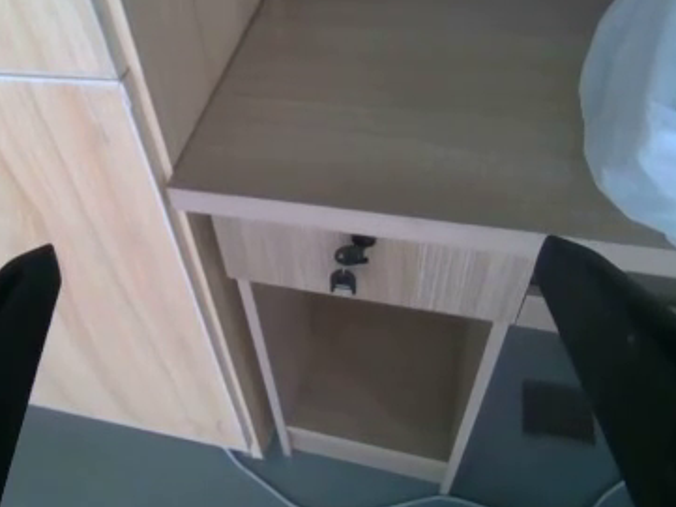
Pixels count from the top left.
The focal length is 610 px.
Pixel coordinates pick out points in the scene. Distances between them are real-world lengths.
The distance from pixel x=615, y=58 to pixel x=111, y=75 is 396 millimeters.
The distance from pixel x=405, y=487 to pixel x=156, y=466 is 435 millimeters.
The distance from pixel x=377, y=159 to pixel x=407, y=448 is 558 millimeters.
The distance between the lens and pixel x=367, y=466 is 1051 millimeters.
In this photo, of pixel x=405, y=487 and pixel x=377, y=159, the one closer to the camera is pixel x=377, y=159.
